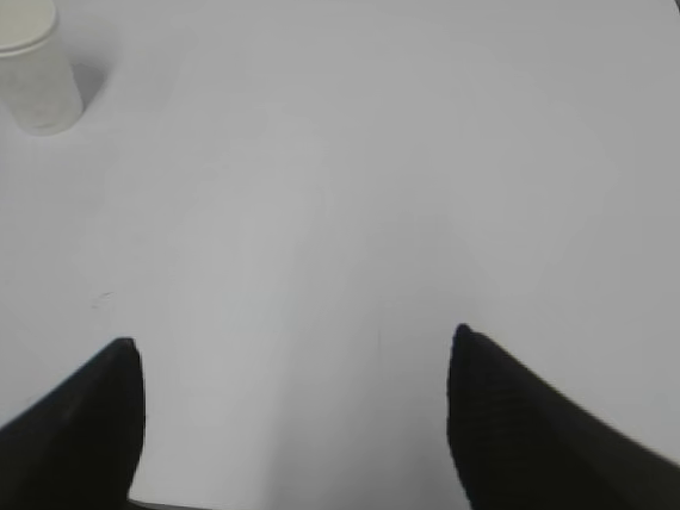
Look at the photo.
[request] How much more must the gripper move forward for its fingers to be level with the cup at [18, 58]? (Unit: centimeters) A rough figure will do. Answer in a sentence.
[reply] Ignoring sideways offset, the cup at [18, 58] is ahead of the fingertips along the gripper's pointing direction by 32 cm.
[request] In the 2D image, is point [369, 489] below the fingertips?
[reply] Yes.
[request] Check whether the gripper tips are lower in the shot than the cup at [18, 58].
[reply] Yes.
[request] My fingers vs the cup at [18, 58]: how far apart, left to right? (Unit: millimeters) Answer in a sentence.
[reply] Centering the tool tip on the cup at [18, 58] calls for a sideways translation of 180 mm to the left.
